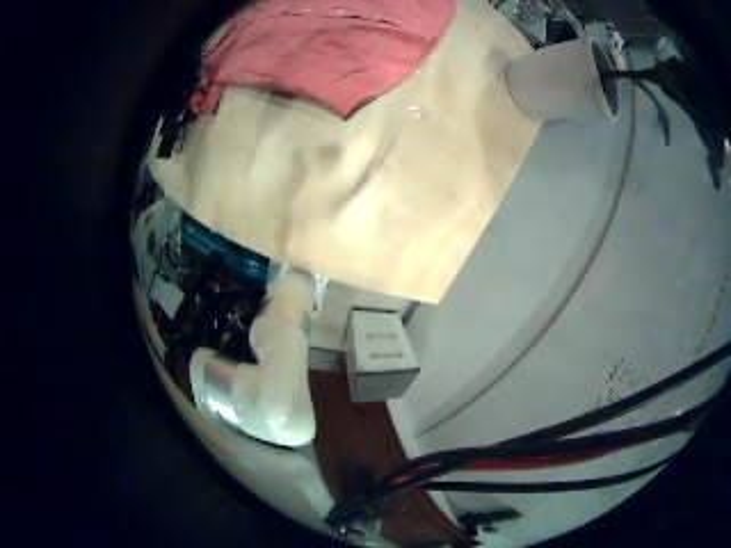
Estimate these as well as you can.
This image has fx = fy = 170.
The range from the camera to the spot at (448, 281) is 440 millimeters.
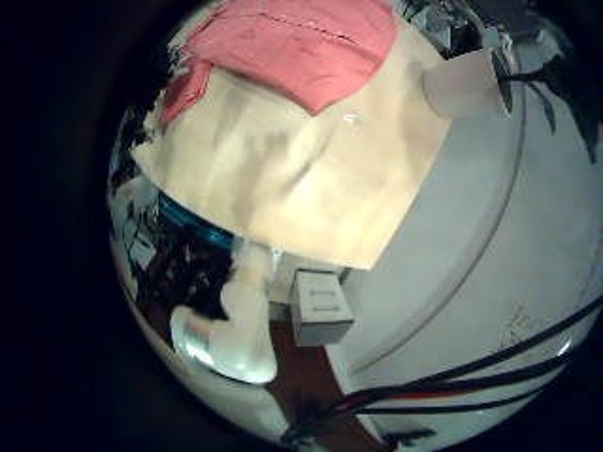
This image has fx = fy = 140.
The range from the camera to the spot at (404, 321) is 663 millimeters.
